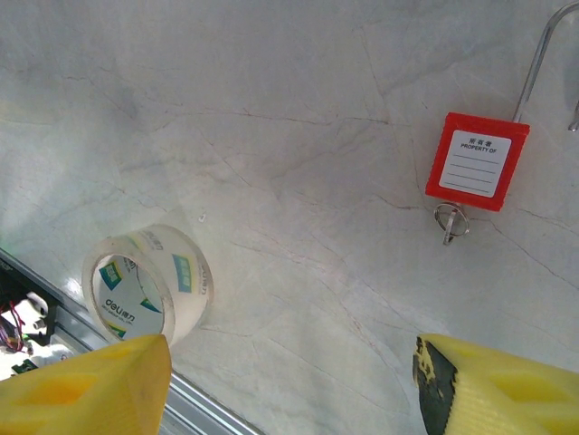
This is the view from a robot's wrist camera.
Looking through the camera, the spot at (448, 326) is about 8.9 inches away.
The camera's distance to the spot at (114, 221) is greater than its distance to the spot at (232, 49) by 3.5 inches.
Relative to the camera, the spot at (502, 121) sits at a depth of 6.9 inches.
